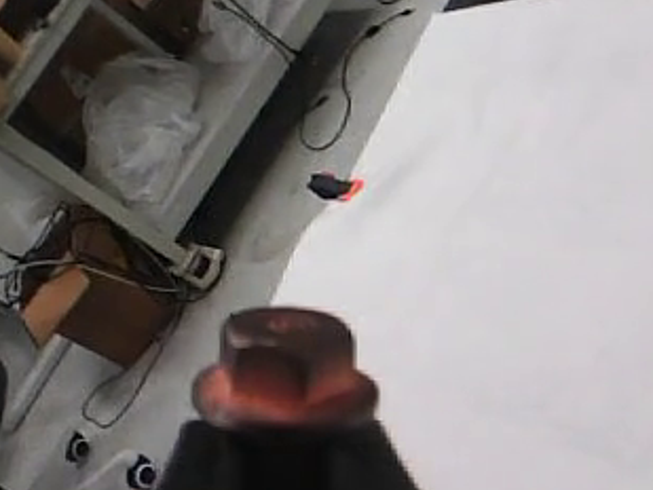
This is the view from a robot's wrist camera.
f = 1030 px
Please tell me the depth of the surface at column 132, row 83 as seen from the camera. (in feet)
10 feet
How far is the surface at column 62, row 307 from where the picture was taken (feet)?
8 feet
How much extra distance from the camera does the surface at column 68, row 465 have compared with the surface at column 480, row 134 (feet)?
7 feet
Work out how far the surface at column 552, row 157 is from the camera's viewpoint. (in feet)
2 feet
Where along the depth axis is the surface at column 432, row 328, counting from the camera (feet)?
2 feet
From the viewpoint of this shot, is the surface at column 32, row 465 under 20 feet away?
yes
